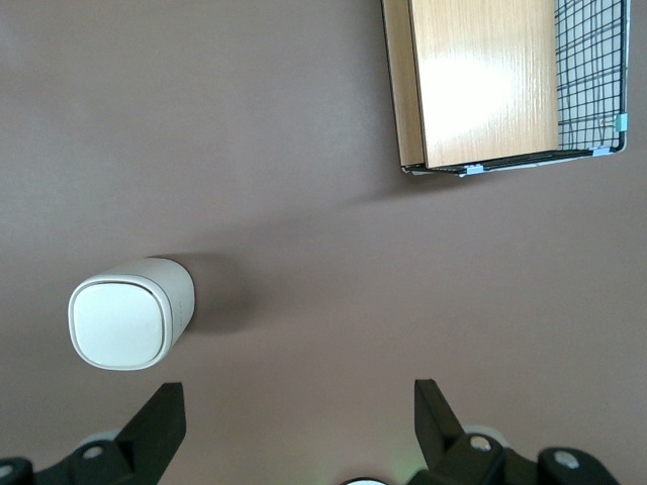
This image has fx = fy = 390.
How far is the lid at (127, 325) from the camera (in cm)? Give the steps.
Actual span ≈ 12.2 cm
Edge pixels: (70, 325), (164, 325)
Span in pixels = 164 − 70 = 94 px
Distance from the camera = focal length × actual span / span in pixels = 390 × 12.2 / 94 = 50.6 cm
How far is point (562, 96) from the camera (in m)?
0.436
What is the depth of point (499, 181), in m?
0.612
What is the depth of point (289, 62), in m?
0.572
